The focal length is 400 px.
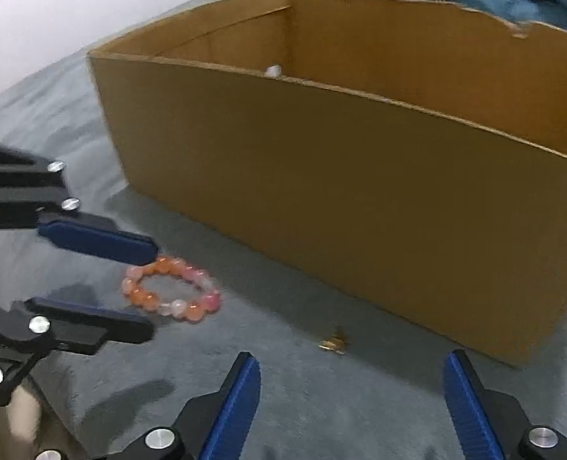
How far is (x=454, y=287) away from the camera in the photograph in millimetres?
143

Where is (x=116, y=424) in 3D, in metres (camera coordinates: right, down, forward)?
(-0.083, 0.088, 0.161)

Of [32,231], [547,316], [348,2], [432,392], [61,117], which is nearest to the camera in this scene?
[547,316]

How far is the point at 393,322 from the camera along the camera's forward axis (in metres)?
0.180

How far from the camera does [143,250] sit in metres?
0.171

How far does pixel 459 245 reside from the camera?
129mm

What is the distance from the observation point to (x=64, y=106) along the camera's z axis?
0.442 meters

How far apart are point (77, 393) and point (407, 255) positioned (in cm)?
17.5

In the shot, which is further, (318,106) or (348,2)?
(348,2)

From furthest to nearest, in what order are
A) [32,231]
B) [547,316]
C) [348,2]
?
[348,2], [32,231], [547,316]

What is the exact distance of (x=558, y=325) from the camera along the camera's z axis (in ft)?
0.543

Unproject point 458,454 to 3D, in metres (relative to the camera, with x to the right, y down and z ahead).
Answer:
(0.067, 0.090, 0.129)

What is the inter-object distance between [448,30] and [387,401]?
26.0cm

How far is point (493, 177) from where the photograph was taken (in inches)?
4.12

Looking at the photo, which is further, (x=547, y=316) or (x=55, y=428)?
(x=55, y=428)

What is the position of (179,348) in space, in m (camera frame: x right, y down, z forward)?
(-0.053, 0.057, 0.187)

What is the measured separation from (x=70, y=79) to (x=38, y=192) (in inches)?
18.94

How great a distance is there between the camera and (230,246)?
0.231 m

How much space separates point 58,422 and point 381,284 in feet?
0.594

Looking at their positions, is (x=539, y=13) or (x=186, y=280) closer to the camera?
(x=186, y=280)

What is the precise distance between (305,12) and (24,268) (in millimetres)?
315

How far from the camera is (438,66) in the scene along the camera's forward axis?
0.276 metres

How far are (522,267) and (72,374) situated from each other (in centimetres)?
21.6
